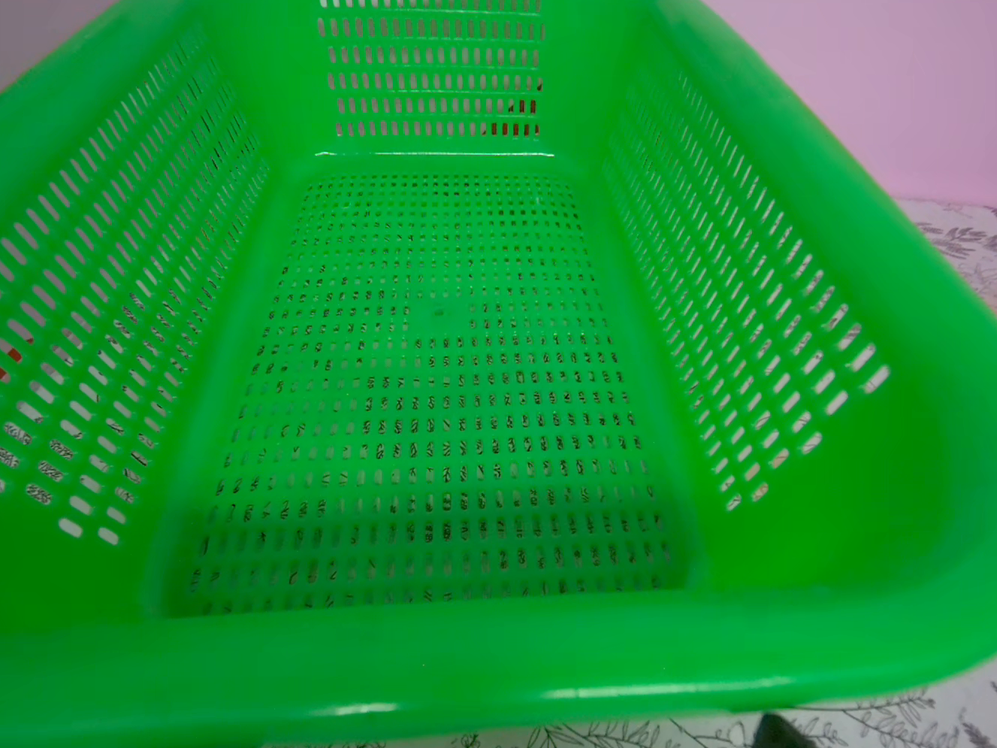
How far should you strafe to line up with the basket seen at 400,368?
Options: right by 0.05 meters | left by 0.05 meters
left by 0.05 meters
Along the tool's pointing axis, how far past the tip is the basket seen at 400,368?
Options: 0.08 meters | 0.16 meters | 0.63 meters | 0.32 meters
0.16 meters
